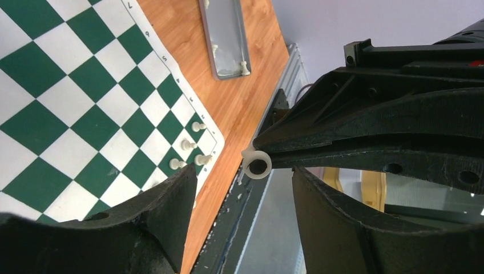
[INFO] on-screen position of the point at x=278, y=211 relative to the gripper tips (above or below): below
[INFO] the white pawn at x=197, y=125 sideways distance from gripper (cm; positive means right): -7.8
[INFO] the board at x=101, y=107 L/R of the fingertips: left
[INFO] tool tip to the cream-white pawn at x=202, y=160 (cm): 25.6
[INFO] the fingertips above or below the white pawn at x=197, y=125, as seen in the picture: below
